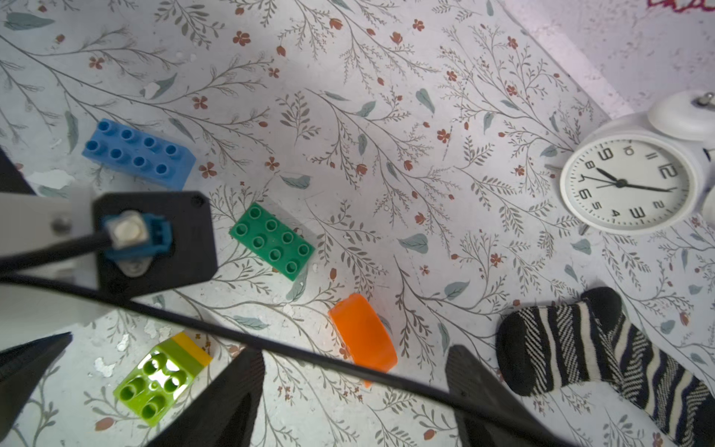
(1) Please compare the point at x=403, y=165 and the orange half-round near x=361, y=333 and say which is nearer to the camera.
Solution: Pretty sure it's the orange half-round near x=361, y=333.
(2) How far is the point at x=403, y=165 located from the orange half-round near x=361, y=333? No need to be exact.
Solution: They're about 16 centimeters apart.
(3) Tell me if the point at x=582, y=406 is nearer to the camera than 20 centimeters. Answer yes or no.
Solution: No.
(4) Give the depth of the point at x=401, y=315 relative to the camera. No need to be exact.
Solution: Estimated at 24 centimeters.
